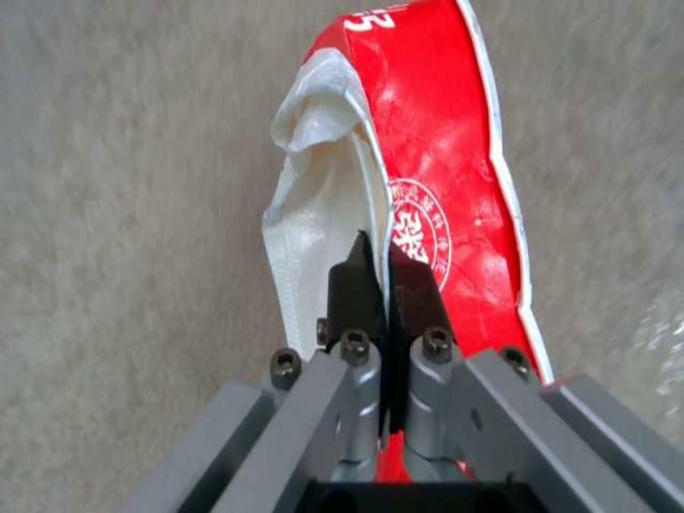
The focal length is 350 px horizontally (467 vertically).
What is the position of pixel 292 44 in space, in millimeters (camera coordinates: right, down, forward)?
(-32, -103, 227)

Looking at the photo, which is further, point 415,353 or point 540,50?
point 540,50

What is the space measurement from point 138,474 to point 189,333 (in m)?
0.066

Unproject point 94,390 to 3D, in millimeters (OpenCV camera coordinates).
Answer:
(-146, 60, 204)

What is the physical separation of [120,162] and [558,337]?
27.8cm

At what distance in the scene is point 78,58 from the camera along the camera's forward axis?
223 mm

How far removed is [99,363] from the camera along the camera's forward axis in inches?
8.09

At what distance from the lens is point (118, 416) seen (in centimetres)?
20.2

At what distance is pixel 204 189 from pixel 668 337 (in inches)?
11.30

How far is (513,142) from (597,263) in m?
0.075

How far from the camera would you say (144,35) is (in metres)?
0.226

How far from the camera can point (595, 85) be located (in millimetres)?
226

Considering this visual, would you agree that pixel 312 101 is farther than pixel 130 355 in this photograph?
No

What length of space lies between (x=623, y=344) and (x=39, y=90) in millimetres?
378

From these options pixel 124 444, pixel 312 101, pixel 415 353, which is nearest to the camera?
pixel 415 353

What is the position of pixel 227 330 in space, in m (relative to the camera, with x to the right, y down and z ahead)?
(-0.067, 0.033, 0.205)

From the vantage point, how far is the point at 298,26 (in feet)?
0.751

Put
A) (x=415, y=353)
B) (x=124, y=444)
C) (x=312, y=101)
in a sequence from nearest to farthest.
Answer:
1. (x=415, y=353)
2. (x=312, y=101)
3. (x=124, y=444)

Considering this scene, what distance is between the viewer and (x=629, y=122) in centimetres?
22.3

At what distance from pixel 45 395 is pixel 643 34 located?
1.363 feet

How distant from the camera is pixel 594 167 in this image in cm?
21.9

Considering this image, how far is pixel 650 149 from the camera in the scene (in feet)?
0.725
